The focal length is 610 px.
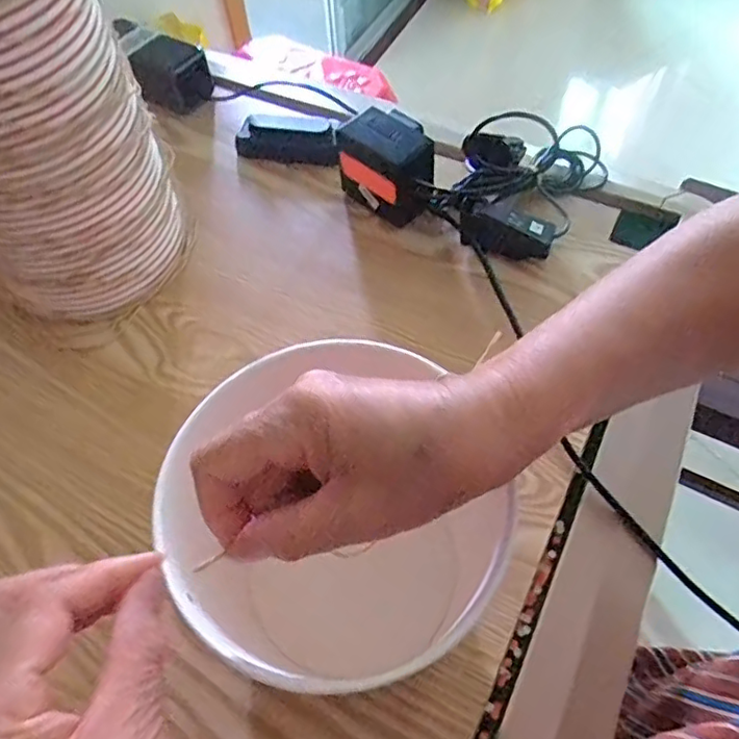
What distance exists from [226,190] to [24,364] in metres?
0.241

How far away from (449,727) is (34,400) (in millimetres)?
371

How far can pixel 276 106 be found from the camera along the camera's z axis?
2.104 feet

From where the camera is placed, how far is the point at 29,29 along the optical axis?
13.61 inches

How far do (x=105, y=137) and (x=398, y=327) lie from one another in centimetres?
24.8

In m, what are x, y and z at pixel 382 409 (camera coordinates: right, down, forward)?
(0.005, 0.015, 0.223)

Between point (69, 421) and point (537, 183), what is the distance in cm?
42.9

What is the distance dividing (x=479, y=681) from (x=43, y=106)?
0.428 metres

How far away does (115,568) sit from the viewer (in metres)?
0.226

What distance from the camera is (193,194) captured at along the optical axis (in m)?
0.581

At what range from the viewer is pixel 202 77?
65.1cm

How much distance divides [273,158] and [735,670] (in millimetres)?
551

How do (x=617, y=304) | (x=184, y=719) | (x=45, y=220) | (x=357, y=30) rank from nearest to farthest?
(x=617, y=304), (x=184, y=719), (x=45, y=220), (x=357, y=30)

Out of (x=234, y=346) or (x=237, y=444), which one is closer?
(x=237, y=444)

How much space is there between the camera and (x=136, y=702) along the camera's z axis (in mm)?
199

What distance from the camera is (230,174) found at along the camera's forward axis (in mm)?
609

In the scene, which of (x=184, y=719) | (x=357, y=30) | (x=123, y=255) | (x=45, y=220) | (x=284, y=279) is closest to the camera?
(x=184, y=719)

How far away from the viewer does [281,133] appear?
0.595 m

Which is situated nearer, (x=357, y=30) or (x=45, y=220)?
(x=45, y=220)

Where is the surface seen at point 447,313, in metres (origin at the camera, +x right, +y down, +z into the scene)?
(0.063, -0.045, 0.500)

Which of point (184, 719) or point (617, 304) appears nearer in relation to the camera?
point (617, 304)

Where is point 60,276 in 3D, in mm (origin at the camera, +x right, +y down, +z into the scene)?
(-236, -71, 468)

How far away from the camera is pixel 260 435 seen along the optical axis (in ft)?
0.744
